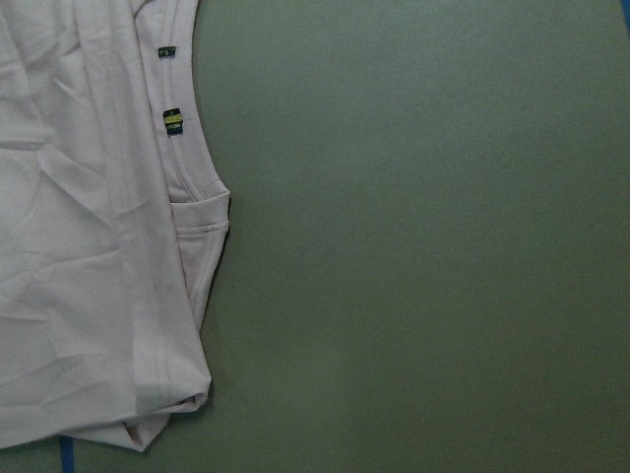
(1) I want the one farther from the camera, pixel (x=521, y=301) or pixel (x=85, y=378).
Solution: pixel (x=85, y=378)
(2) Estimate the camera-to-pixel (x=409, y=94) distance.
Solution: 27.6 centimeters
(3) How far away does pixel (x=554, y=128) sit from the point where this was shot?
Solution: 25.8 centimeters
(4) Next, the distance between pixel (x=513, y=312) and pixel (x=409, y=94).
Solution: 14.1 centimeters
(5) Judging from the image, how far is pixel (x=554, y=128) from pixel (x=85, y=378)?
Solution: 32.9 centimeters
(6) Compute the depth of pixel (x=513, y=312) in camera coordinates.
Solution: 25.5 centimeters
